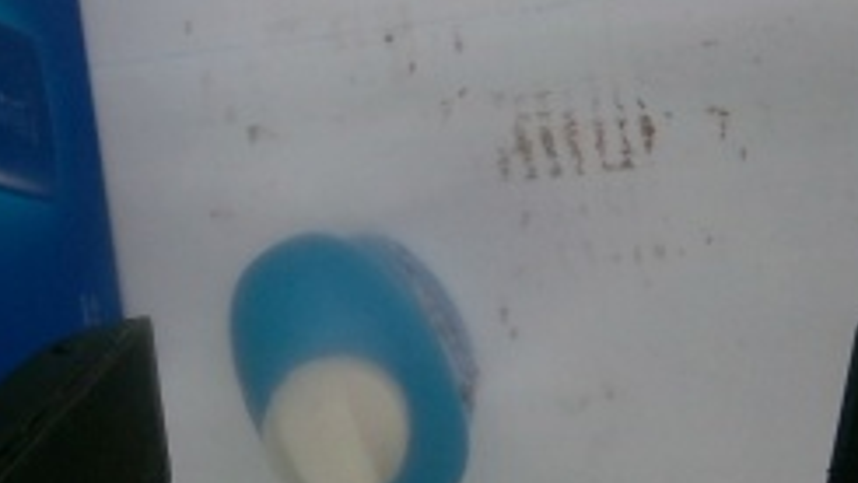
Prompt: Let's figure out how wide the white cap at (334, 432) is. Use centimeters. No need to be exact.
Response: Best guess: 3 cm.

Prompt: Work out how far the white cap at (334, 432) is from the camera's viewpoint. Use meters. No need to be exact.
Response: Looks like 0.16 m.

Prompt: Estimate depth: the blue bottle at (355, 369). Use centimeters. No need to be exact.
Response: I'd estimate 17 cm.

